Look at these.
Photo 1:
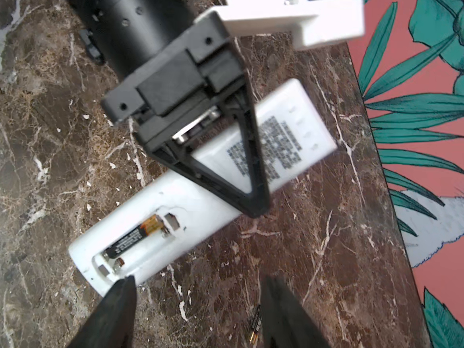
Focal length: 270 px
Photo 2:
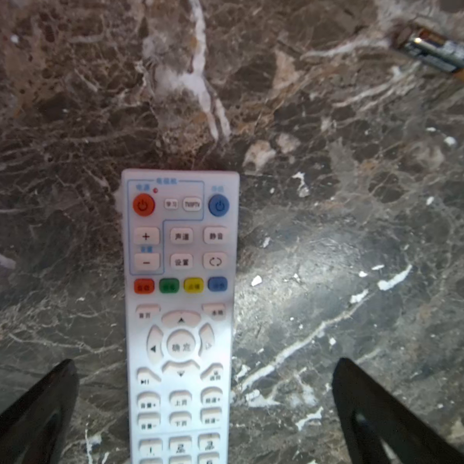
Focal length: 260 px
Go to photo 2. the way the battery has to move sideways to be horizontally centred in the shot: left.
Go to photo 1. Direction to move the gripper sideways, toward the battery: left.
